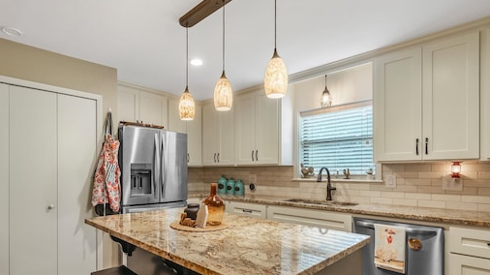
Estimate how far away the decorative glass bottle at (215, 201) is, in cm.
171.3
